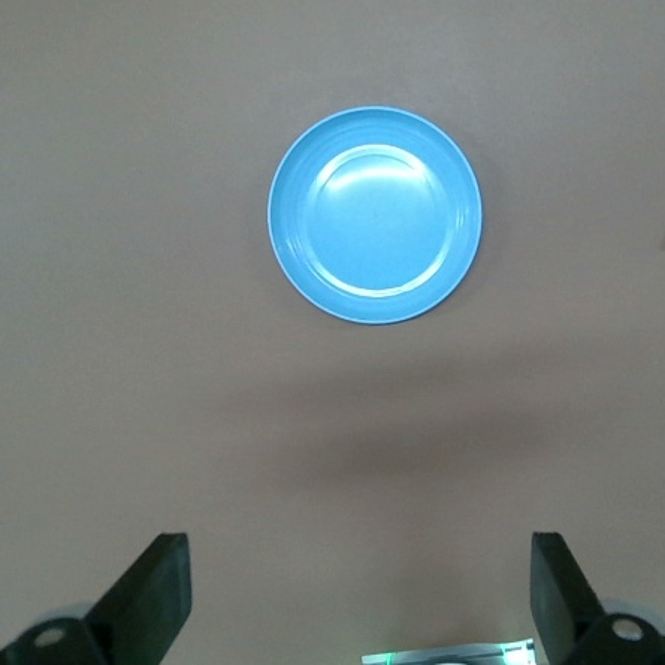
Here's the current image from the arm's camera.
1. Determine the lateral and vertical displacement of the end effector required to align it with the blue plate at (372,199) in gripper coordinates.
Shift 1.5 cm to the left and 14.8 cm up.
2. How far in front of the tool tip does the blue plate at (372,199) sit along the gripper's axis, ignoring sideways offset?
40.1 cm more.
